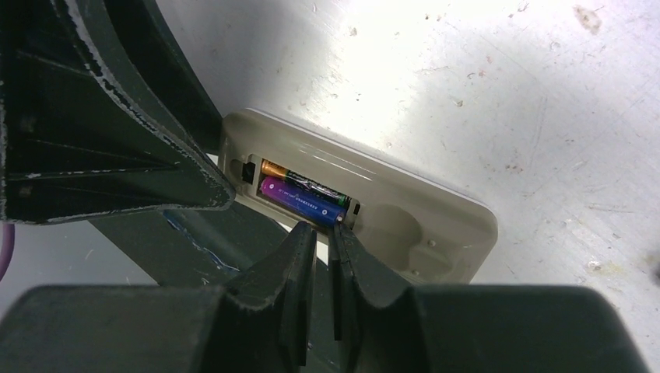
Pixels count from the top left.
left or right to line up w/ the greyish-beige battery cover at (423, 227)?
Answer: Right
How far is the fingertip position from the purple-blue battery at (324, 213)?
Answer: 0.7 cm
